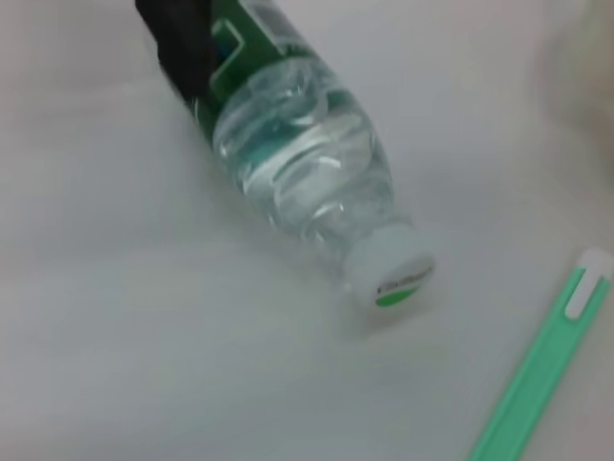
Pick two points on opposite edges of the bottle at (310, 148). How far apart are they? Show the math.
Physical span ≈ 5.6 cm
Edge pixels: (248, 201), (361, 107)
Span in pixels = √((361 - 248)² + (201 - 107)²) = 147 px
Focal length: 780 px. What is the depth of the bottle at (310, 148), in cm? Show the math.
Depth = focal length × physical span / span in pixels = 780 × 5.6 / 147 = 29.7 cm
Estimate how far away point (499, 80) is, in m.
0.378
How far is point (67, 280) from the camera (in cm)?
32.6
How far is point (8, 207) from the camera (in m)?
0.347
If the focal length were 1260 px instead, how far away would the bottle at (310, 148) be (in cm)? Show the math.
Depth = focal length × physical span / span in pixels = 1260 × 5.6 / 147 = 48.0 cm
